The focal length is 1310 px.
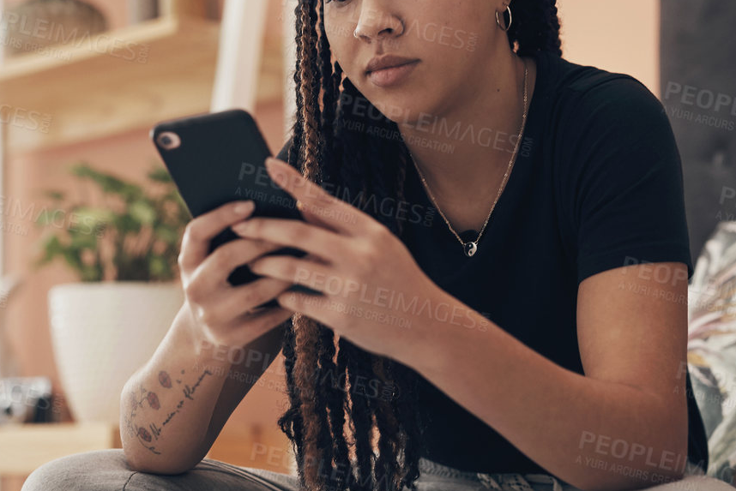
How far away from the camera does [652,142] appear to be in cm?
108

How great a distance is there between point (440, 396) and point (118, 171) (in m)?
1.47

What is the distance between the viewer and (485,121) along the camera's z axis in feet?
3.99

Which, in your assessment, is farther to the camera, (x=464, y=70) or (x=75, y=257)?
(x=75, y=257)

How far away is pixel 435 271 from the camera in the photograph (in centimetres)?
120

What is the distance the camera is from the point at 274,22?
7.40 feet

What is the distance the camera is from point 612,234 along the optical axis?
40.7 inches

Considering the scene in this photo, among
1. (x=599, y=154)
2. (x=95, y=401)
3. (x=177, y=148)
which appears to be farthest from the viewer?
(x=95, y=401)

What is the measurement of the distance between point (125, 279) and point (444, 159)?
3.16 ft

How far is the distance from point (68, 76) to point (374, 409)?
133cm

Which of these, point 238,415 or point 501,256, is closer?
point 501,256

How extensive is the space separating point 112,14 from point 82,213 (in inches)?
25.0

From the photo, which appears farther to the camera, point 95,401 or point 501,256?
point 95,401

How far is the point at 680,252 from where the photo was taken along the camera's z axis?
103 centimetres

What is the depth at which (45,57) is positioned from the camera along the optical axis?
2.26 meters

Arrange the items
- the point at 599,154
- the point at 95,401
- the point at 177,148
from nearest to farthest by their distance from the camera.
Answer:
the point at 177,148 < the point at 599,154 < the point at 95,401

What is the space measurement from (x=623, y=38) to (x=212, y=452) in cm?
89

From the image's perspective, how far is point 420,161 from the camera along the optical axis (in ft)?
4.16

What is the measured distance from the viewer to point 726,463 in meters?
1.31

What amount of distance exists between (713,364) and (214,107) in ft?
3.22

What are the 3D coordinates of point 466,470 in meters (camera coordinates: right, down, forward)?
(0.09, 0.20, 1.17)

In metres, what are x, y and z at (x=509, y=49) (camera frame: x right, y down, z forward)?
(0.14, -0.19, 1.27)

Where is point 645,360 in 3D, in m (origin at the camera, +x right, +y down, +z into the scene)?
(0.21, 0.09, 0.99)
